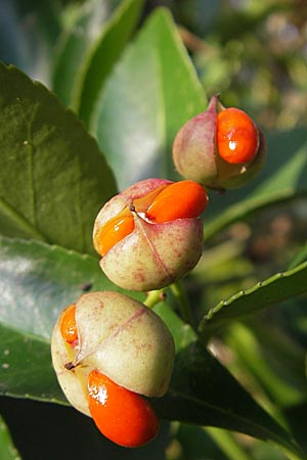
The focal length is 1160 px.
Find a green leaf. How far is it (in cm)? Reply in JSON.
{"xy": [146, 103], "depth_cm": 11.7}
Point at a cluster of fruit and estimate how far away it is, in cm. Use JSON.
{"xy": [143, 262], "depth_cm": 7.9}
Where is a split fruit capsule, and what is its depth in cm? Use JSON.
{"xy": [113, 363], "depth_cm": 7.6}
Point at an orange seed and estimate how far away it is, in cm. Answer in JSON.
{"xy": [120, 412], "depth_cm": 7.6}
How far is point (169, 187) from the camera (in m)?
0.081
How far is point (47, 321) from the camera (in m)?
0.089
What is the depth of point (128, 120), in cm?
11.7
